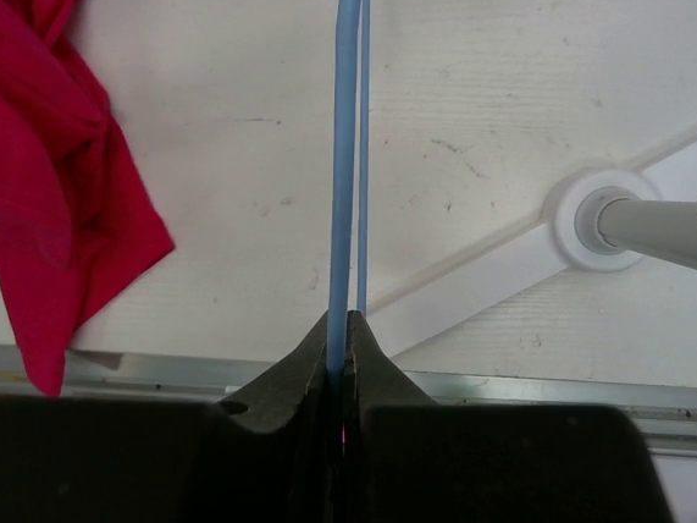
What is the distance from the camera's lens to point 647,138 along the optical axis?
0.266 m

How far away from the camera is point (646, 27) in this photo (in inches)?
10.11

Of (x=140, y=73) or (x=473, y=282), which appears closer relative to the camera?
(x=473, y=282)

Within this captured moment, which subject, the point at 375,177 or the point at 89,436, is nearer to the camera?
the point at 89,436

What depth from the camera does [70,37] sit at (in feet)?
0.994

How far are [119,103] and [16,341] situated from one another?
0.576 feet

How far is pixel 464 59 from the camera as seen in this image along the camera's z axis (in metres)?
0.273

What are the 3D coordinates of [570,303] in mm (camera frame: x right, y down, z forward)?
(135, 26, 286)

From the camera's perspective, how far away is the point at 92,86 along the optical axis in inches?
11.85

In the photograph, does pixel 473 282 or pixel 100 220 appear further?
pixel 100 220

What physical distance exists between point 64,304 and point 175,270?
75 mm

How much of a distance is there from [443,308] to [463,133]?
4.07 inches

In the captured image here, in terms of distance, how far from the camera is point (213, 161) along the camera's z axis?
0.304 m

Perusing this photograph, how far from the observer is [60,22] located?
28.2 centimetres

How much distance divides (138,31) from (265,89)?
8.7cm

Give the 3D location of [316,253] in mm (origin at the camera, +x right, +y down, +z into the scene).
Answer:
(-20, -5, 305)

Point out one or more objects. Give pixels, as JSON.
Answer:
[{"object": "hanger", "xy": [346, 149]}]

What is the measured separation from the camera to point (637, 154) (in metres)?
0.268
